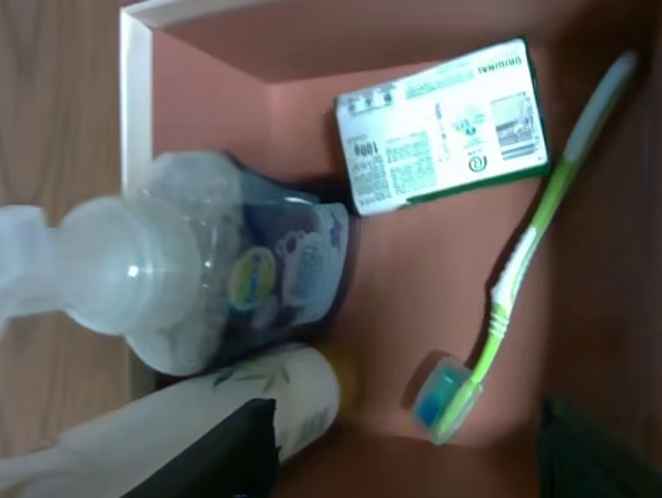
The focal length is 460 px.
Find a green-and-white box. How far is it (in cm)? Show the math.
Position in the image: (441, 128)
Opposite edges: (344, 151), (537, 104)
Size in pixels = √((537 − 344)² + (151 − 104)²) = 199 px
Physical size ≈ 8.5 cm
Depth = focal length × physical size ÷ size in pixels = 460 × 8.5 ÷ 199 = 19.6 cm
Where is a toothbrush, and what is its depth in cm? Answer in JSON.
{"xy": [451, 391], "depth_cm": 21.9}
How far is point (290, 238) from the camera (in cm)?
17.8
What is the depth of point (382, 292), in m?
0.237
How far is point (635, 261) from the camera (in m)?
0.195
